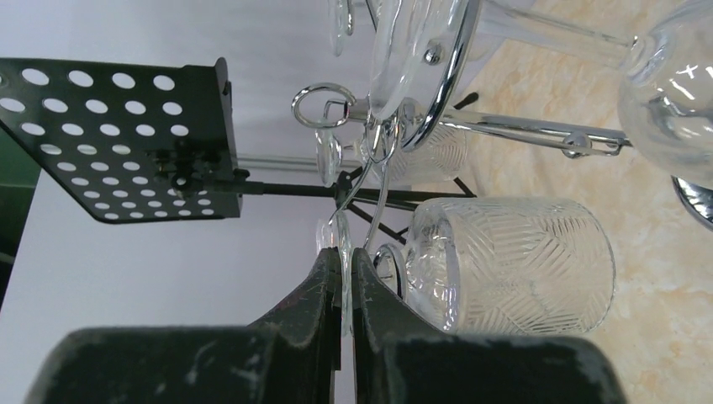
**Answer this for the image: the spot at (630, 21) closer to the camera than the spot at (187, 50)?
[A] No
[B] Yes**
B

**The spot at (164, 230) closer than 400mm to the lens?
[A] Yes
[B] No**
B

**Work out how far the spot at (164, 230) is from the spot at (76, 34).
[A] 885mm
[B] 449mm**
B

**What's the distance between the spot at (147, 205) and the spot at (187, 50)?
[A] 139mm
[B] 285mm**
B

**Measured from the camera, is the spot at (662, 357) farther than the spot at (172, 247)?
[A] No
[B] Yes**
A

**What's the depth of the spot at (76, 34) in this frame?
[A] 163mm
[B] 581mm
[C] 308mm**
B

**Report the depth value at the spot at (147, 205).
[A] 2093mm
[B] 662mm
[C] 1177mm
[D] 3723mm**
B

